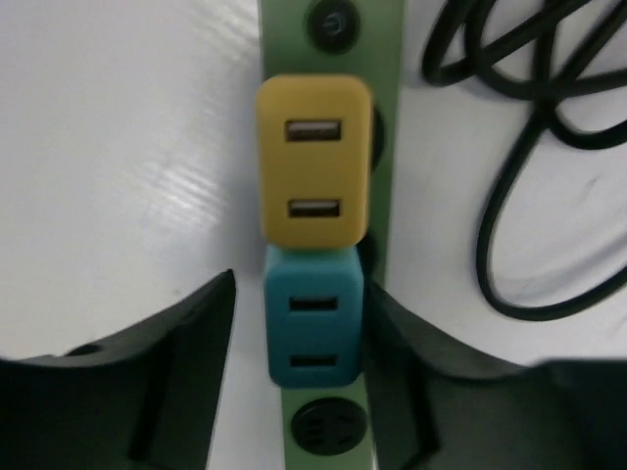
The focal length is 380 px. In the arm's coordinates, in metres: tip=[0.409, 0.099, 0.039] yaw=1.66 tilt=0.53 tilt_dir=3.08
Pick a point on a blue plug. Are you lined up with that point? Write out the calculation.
Blue plug: pixel (312, 288)
Where the gripper would land: (296, 283)
Error right in the picture ≈ 0.002 m
Error up in the picture ≈ 0.023 m
Picture right, in the arm's axes = (cos(yaw), sin(yaw)) = (cos(1.66), sin(1.66)) = (-0.089, 0.996)
Picture up, in the arm's axes = (-sin(yaw), cos(yaw)) = (-0.996, -0.089)
Move = error right × picture right + error up × picture up = 0.002 × (-0.089, 0.996) + 0.023 × (-0.996, -0.089) = (-0.023, 0.000) m
Target = tip + move = (0.409, 0.099) + (-0.023, 0.000) = (0.386, 0.099) m
Length of the move = √((-0.023)² + 0.000²) = 0.023 m
Lined up (within 0.02 m)? 0.023 ≥ 0.02, so no
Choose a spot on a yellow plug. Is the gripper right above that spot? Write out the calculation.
Yellow plug: pixel (314, 117)
Where the gripper would land: (296, 283)
Error right in the picture ≈ 0.003 m
Error up in the picture ≈ 0.064 m
Picture right, in the arm's axes = (cos(yaw), sin(yaw)) = (cos(1.66), sin(1.66)) = (-0.089, 0.996)
Picture up, in the arm's axes = (-sin(yaw), cos(yaw)) = (-0.996, -0.089)
Move = error right × picture right + error up × picture up = 0.003 × (-0.089, 0.996) + 0.064 × (-0.996, -0.089) = (-0.064, -0.003) m
Target = tip + move = (0.409, 0.099) + (-0.064, -0.003) = (0.345, 0.096) m
Length of the move = √((-0.064)² + (-0.003)²) = 0.064 m
Lined up (within 0.02 m)? 0.064 ≥ 0.02, so no
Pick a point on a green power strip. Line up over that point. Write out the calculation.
Green power strip: pixel (373, 59)
Where the gripper would land: (296, 283)
Error right in the picture ≈ 0.025 m
Error up in the picture ≈ 0.080 m
Picture right, in the arm's axes = (cos(yaw), sin(yaw)) = (cos(1.66), sin(1.66)) = (-0.089, 0.996)
Picture up, in the arm's axes = (-sin(yaw), cos(yaw)) = (-0.996, -0.089)
Move = error right × picture right + error up × picture up = 0.025 × (-0.089, 0.996) + 0.080 × (-0.996, -0.089) = (-0.082, 0.018) m
Target = tip + move = (0.409, 0.099) + (-0.082, 0.018) = (0.327, 0.117) m
Length of the move = √((-0.082)² + 0.018²) = 0.084 m
Lined up already (within 0.02 m)? 0.084 ≥ 0.02, so no
